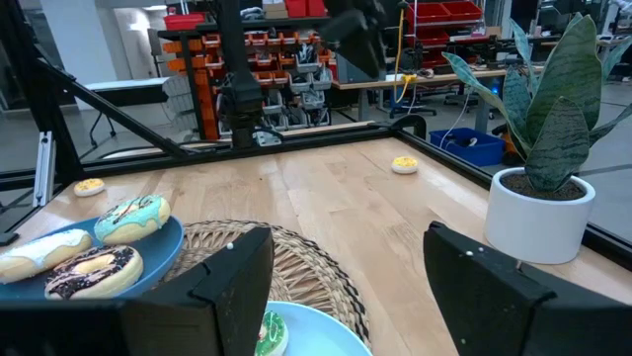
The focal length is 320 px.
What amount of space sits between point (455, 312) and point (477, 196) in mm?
453

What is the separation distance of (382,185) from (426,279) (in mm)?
237

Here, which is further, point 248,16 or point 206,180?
point 248,16

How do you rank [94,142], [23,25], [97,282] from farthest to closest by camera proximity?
[94,142] → [23,25] → [97,282]

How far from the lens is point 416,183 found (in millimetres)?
543

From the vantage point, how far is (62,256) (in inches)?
12.88

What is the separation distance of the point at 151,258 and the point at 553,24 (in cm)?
462.7

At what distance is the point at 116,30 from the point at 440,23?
396.7 centimetres

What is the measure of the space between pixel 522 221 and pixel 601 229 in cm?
10.7

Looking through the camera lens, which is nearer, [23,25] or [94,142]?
[23,25]

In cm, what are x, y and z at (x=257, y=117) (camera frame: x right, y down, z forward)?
(-14.0, -14.4, 72.2)

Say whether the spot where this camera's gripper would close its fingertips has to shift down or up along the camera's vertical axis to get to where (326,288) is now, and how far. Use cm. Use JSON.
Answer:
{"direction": "down", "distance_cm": 8.9}

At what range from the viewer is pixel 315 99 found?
2.350 meters

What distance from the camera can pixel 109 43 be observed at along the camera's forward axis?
12.981 feet

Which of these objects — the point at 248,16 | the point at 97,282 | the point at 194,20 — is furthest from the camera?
the point at 194,20

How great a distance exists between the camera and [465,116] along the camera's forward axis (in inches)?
139.18

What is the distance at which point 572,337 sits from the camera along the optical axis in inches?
2.00

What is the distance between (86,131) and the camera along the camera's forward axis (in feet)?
11.876

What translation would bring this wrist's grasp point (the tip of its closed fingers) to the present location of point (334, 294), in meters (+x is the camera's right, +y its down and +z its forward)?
(0.004, 0.092, 0.204)

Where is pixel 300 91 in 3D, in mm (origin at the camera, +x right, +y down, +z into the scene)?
(-133, -641, 2292)

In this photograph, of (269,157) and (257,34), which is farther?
(257,34)

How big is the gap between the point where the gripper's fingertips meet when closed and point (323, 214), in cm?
36.2

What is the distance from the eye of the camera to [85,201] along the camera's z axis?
564mm

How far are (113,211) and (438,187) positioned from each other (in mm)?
466

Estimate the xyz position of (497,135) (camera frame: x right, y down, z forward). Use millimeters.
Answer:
(1657, -419, 2963)

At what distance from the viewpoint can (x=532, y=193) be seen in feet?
1.124

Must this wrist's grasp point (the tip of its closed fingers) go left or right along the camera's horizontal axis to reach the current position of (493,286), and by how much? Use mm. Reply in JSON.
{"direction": "right", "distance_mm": 27}
